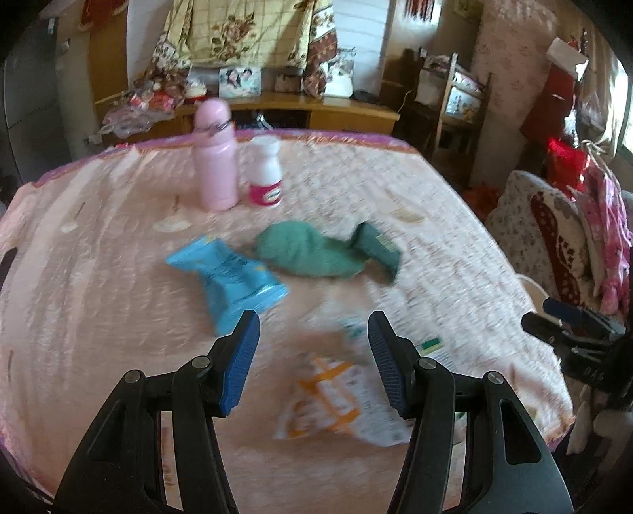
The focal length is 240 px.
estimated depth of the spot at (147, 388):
6 cm
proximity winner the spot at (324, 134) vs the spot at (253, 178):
the spot at (253, 178)
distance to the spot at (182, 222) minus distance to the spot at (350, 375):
14 cm
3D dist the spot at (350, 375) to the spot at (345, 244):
14 cm
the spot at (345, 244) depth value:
27 cm
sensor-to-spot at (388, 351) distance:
9 cm
